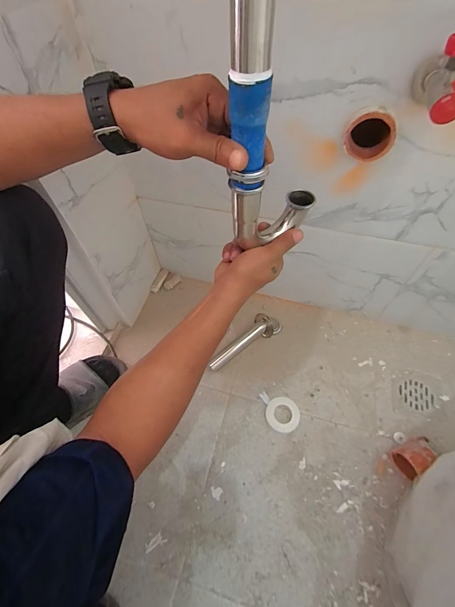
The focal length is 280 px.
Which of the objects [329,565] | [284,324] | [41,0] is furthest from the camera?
[284,324]

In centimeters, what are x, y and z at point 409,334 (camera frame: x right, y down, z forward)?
(43.9, 7.3, 68.6)

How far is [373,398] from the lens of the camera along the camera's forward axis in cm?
61.8

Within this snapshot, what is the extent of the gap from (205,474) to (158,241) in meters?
0.524

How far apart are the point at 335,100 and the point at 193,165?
24.6 centimetres

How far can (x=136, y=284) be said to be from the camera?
685 millimetres

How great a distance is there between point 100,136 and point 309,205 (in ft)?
0.816

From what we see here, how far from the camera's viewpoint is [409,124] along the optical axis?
0.355m

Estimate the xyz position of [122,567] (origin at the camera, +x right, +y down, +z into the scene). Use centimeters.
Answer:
(-17.5, 43.8, 48.6)

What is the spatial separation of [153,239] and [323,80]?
491mm

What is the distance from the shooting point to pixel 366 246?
533 mm

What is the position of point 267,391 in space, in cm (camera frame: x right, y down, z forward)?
(8.8, 19.1, 62.5)

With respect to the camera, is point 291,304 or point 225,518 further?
point 291,304

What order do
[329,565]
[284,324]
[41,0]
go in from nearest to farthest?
[41,0] < [329,565] < [284,324]

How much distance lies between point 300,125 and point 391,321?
519 millimetres

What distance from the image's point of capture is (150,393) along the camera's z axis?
0.330m

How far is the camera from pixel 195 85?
245 millimetres

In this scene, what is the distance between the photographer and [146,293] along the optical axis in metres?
0.737

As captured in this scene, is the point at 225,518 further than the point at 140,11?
Yes

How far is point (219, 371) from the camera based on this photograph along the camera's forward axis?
2.139 ft

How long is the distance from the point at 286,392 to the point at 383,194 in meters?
0.426

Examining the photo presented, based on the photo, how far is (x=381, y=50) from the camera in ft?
1.004

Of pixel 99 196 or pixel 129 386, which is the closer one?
pixel 129 386
